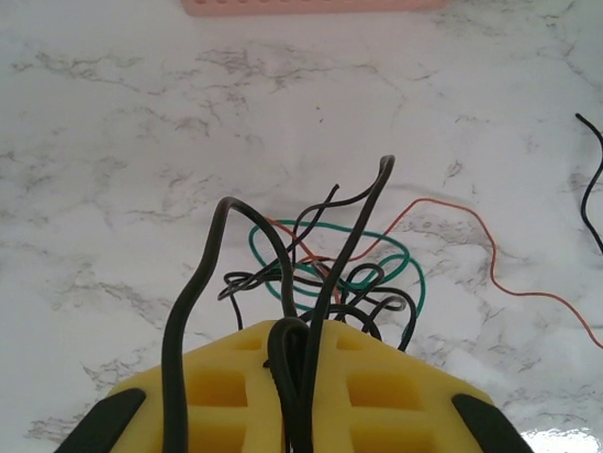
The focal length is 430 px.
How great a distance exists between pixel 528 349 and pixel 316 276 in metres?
0.150

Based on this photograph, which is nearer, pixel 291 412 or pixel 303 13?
pixel 291 412

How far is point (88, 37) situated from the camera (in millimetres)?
313

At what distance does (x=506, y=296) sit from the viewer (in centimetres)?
29.3

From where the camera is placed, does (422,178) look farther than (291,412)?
Yes

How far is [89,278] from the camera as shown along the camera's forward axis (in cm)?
29.5

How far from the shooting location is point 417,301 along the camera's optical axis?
293 millimetres

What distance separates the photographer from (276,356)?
0.074 m

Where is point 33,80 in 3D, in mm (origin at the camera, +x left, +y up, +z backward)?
(200, 109, -310)

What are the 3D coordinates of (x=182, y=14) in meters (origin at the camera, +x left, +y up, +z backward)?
(0.089, 0.159, -0.315)

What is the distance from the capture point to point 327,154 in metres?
0.303

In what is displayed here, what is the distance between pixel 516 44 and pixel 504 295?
0.598 feet

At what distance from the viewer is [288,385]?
67 mm

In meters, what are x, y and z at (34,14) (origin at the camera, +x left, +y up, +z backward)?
(0.204, 0.161, -0.316)

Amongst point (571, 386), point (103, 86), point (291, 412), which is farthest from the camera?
point (103, 86)

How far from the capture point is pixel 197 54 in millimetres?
311

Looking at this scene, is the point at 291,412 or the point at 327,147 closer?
the point at 291,412

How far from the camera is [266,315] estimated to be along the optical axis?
0.956 feet

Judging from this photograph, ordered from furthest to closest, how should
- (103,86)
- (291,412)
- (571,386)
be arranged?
(103,86)
(571,386)
(291,412)

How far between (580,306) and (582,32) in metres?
0.198

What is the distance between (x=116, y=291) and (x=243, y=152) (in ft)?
0.429

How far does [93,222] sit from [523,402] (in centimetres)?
31.6

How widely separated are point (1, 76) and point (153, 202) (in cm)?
15.4
